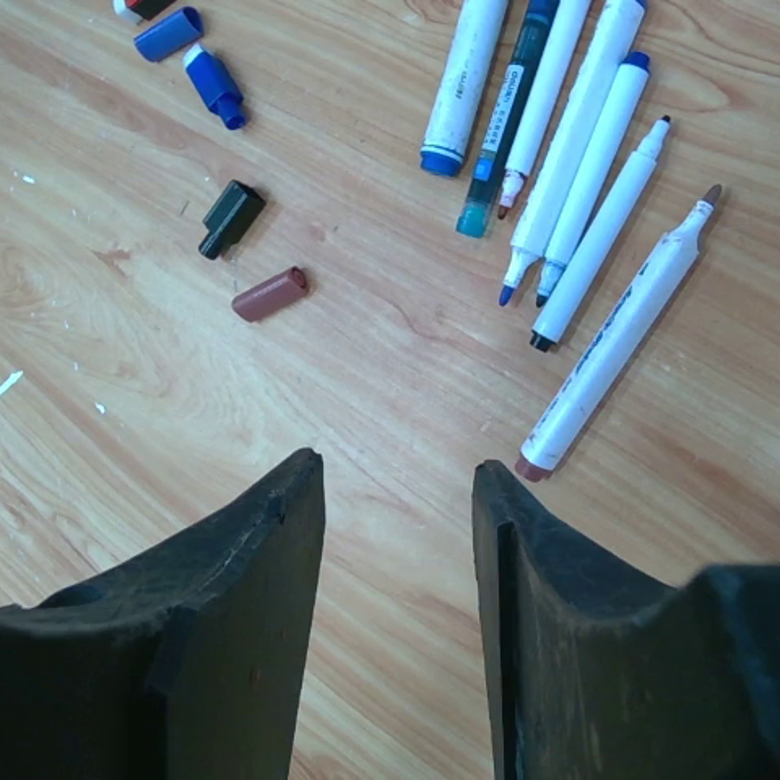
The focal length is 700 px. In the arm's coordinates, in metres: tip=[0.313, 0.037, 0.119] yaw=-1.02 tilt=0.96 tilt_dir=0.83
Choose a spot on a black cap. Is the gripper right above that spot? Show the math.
Black cap: at (231, 215)
Spot straight below the gripper: (519, 443)
Offset right in the picture ~ -0.116 m
Offset up in the picture ~ 0.091 m
Picture right, in the arm's axes = (cos(yaw), sin(yaw)) = (cos(-1.02), sin(-1.02)) = (0.523, -0.852)
Picture up, in the arm's axes = (-sin(yaw), cos(yaw)) = (0.852, 0.523)
Move = offset right * picture right + offset up * picture up = -0.116 * (0.523, -0.852) + 0.091 * (0.852, 0.523) = (0.017, 0.146) m
Goal = tip + move = (0.313, 0.037) + (0.017, 0.146) = (0.330, 0.183) m
Distance to move = sqrt(0.017**2 + 0.146**2) = 0.147 m
Lined up (within 0.02 m)? 0.147 >= 0.02, so no
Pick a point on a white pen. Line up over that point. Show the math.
White pen: at (629, 82)
Spot straight below the gripper: (519, 443)
Offset right in the picture ~ 0.040 m
Offset up in the picture ~ 0.117 m
Picture right, in the arm's axes = (cos(yaw), sin(yaw)) = (cos(-1.02), sin(-1.02)) = (0.523, -0.852)
Picture up, in the arm's axes = (-sin(yaw), cos(yaw)) = (0.852, 0.523)
Move = offset right * picture right + offset up * picture up = 0.040 * (0.523, -0.852) + 0.117 * (0.852, 0.523) = (0.121, 0.027) m
Goal = tip + move = (0.313, 0.037) + (0.121, 0.027) = (0.434, 0.064) m
Distance to move = sqrt(0.121**2 + 0.027**2) = 0.124 m
Lined up already (within 0.02 m)? 0.124 >= 0.02, so no
